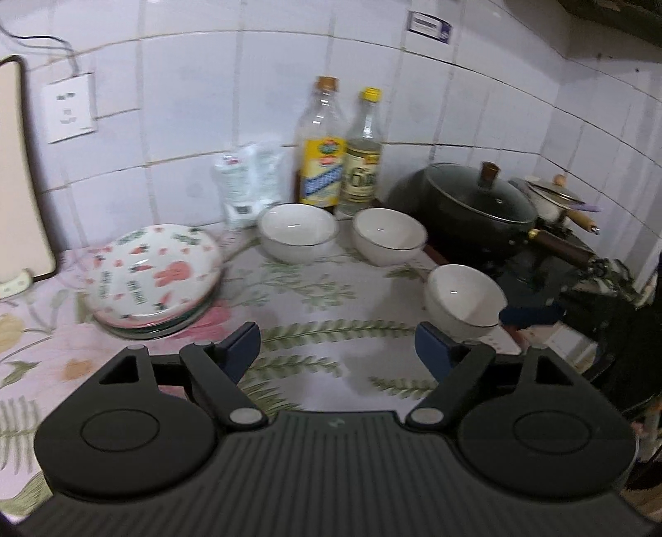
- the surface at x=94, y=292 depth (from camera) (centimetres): 34
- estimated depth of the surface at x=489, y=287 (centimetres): 42
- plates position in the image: x=152, y=276
